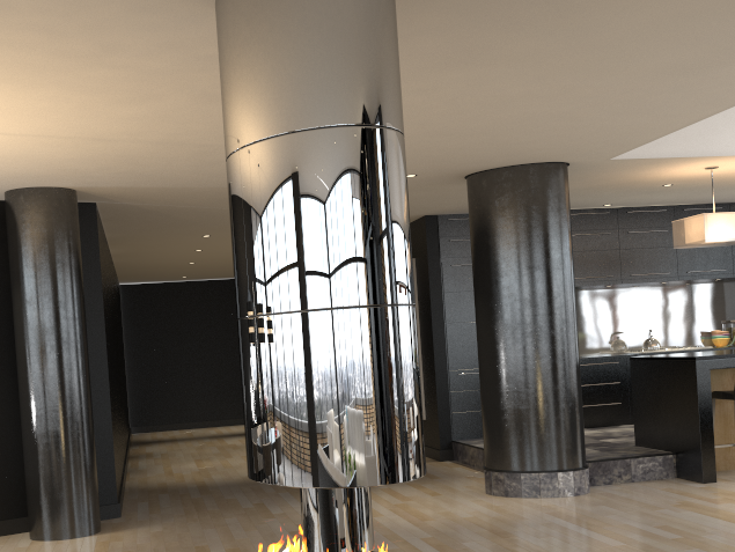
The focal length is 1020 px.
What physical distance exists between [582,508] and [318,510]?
454 centimetres

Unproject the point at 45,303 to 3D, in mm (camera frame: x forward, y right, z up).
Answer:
(7865, -2481, -217)

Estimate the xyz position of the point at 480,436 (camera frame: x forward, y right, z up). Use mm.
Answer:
(11327, 1269, -1799)

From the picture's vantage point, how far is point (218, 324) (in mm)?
18948

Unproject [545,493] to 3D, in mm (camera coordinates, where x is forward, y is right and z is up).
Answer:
(8271, 1462, -1783)

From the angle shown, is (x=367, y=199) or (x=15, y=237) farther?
(x=15, y=237)

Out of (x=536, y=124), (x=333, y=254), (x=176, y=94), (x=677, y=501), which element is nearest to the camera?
(x=333, y=254)

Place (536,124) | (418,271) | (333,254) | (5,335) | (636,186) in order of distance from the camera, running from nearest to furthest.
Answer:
(333,254) → (536,124) → (5,335) → (636,186) → (418,271)

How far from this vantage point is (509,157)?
811 cm

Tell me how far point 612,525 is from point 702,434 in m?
1.98

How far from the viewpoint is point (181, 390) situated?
61.3 feet

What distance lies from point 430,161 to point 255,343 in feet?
15.3

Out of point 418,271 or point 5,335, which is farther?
point 418,271

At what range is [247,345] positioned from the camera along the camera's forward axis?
366 cm

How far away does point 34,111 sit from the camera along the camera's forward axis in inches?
221

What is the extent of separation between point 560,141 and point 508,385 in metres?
2.09

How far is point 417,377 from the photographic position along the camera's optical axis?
11.5 feet

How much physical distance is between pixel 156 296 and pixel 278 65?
15.7m

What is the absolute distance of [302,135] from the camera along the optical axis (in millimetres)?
3414

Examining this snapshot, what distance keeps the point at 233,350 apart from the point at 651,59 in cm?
1433

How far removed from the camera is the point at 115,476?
8720mm

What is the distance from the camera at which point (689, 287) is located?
12.8 meters

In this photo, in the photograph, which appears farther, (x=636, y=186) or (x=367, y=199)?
(x=636, y=186)
